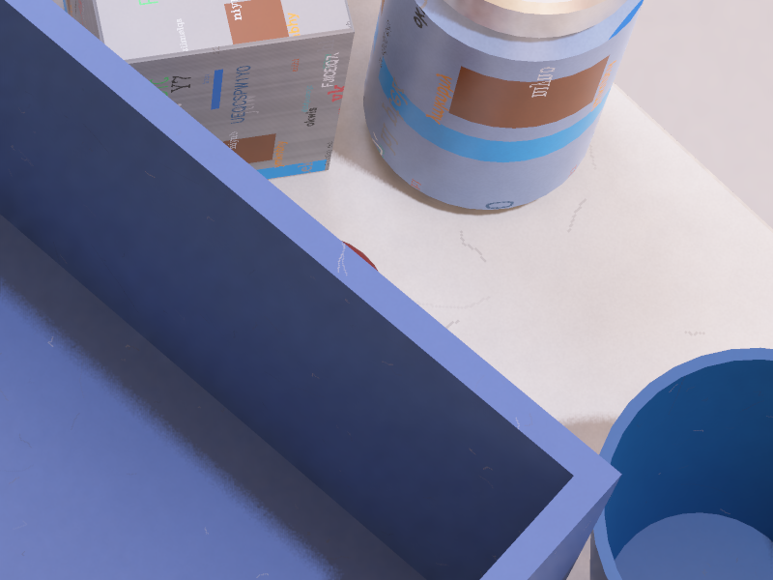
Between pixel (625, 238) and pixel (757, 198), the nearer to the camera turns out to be pixel (625, 238).
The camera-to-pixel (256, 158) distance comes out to 70.9 centimetres.
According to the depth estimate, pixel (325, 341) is 61.1 centimetres from the camera.
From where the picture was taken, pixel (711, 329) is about 71.8 centimetres away.
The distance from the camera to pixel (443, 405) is 58.9 centimetres.
